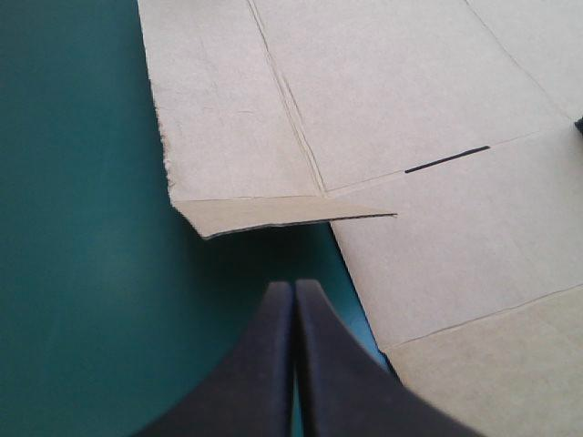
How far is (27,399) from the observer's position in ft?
0.83

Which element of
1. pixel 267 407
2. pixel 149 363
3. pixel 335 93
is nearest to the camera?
pixel 267 407

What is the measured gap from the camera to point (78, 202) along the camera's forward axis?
1.063 feet

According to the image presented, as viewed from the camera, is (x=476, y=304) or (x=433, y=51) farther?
(x=433, y=51)

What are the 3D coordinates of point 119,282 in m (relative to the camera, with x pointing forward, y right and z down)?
(0.287, -0.106, 0.055)

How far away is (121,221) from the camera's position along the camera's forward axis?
0.31 m

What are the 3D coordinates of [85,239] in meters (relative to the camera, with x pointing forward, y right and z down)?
(0.307, -0.137, 0.030)

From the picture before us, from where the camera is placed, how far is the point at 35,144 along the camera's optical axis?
0.36 meters

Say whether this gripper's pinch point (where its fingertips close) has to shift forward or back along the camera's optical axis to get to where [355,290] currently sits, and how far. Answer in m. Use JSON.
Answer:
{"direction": "forward", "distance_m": 0.153}

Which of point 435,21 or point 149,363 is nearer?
point 149,363

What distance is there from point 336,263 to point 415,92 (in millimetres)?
160

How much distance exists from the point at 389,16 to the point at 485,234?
0.719 feet

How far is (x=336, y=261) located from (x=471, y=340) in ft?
0.29

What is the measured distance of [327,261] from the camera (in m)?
0.28

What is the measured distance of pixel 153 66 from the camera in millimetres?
395

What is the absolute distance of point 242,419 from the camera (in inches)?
2.43

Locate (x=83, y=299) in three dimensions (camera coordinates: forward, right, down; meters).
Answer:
(0.283, -0.127, 0.064)

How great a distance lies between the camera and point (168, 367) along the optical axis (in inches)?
10.09

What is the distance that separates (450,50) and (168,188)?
9.91 inches

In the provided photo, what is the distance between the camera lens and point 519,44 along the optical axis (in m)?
0.37

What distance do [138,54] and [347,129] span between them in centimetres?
20.8

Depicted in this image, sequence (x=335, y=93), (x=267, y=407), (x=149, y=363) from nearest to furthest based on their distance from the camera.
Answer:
(x=267, y=407), (x=149, y=363), (x=335, y=93)

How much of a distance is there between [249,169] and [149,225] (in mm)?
79

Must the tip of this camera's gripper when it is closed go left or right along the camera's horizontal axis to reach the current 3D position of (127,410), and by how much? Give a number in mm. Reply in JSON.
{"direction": "left", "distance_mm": 88}

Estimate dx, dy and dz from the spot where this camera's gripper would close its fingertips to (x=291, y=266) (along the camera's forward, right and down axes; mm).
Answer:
(161, 1, 12)

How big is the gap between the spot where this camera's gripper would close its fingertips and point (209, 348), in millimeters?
157
